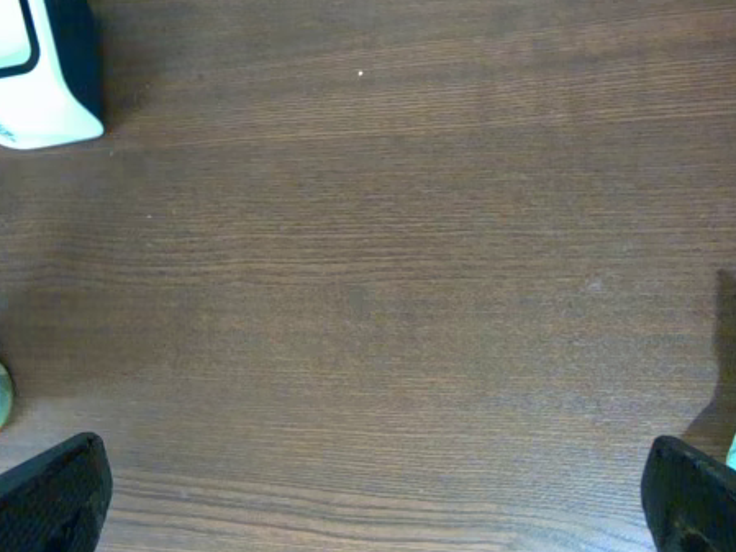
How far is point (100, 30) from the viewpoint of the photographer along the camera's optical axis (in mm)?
423

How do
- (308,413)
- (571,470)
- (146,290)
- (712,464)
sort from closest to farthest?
(712,464), (571,470), (308,413), (146,290)

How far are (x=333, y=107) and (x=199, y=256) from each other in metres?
0.14

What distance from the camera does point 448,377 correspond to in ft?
1.14

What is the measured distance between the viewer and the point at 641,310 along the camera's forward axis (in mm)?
334

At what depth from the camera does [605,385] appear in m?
0.33

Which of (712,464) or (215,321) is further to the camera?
(215,321)

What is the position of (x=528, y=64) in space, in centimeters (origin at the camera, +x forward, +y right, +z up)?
(36.4, 11.1, 14.6)

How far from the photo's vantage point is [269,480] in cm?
35.9

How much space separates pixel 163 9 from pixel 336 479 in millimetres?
378

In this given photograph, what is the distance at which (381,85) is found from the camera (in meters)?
0.38

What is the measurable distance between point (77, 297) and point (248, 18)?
0.25 metres

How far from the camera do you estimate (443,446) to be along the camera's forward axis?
1.128 ft

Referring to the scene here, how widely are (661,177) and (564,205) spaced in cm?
6.4

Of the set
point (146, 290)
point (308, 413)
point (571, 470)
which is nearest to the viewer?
point (571, 470)

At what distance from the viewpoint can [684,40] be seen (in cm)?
34.9

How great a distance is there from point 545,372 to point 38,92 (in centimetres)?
38.2

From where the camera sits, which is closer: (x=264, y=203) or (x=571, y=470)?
(x=571, y=470)

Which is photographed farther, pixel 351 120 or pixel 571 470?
pixel 351 120

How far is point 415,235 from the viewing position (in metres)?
0.36

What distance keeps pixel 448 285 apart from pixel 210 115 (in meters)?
0.22

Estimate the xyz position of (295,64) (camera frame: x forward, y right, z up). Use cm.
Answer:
(39.2, -5.3, 15.7)

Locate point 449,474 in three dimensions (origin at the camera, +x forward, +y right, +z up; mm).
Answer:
(341, 53, -127)
